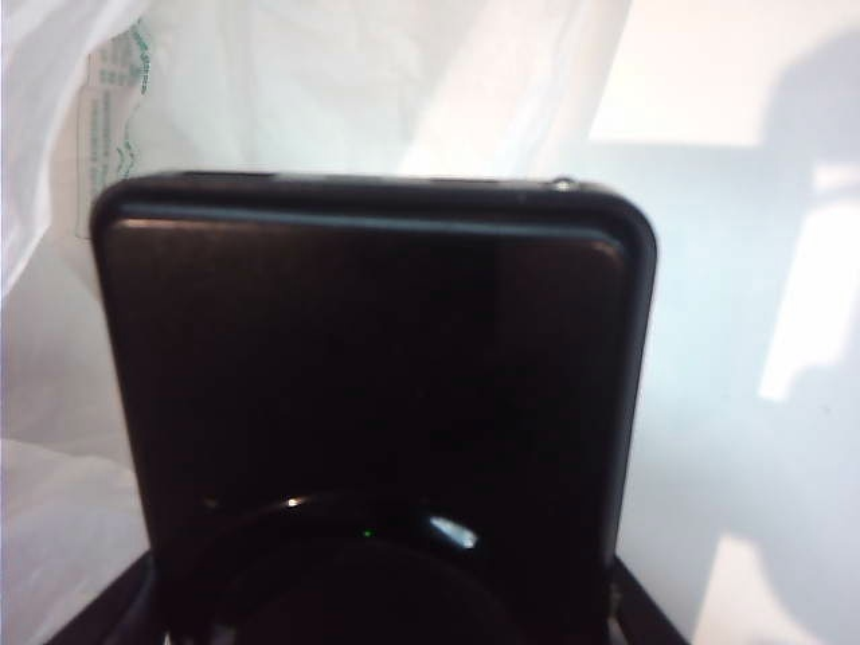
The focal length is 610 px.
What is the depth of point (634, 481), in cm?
17.7
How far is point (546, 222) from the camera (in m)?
0.07
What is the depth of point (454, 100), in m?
0.19
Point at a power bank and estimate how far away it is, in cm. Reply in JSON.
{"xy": [370, 405], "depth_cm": 7.8}
